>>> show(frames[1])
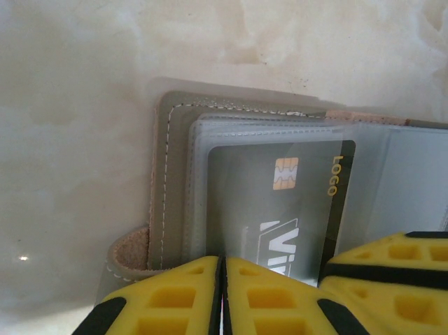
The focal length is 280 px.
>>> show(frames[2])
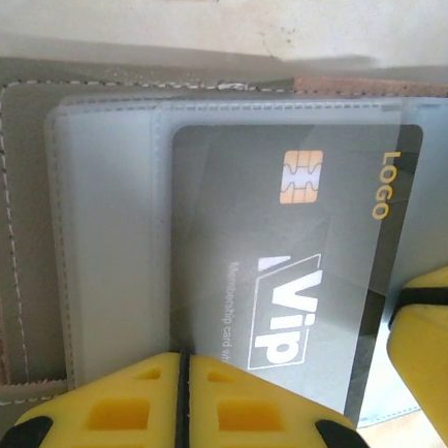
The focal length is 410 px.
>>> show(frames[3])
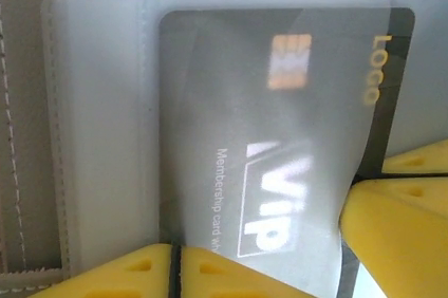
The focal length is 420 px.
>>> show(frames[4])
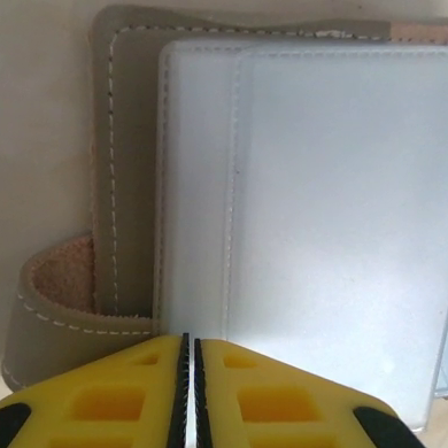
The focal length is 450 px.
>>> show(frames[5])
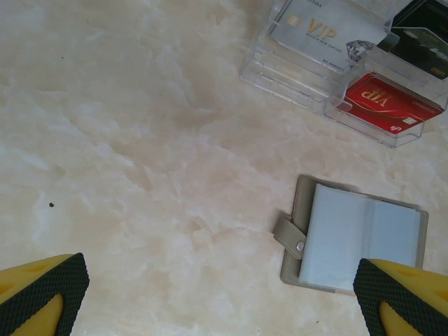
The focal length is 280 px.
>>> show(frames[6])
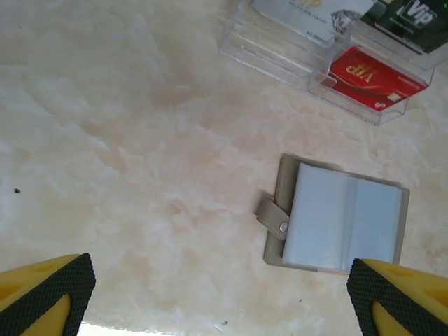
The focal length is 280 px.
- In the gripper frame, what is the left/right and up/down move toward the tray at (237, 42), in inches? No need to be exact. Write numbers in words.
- Right by one inch, up by three inches.
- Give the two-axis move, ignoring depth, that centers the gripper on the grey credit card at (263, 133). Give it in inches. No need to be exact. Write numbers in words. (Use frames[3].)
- Right by one inch, up by one inch.
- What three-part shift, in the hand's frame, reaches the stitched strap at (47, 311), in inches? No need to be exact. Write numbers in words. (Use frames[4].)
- Left by one inch, up by one inch, back by zero inches.
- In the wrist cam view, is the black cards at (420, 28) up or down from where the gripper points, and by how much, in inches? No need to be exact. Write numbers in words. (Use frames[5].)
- Up by three inches.
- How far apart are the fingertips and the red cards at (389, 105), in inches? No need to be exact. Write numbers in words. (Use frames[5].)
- Ten inches.
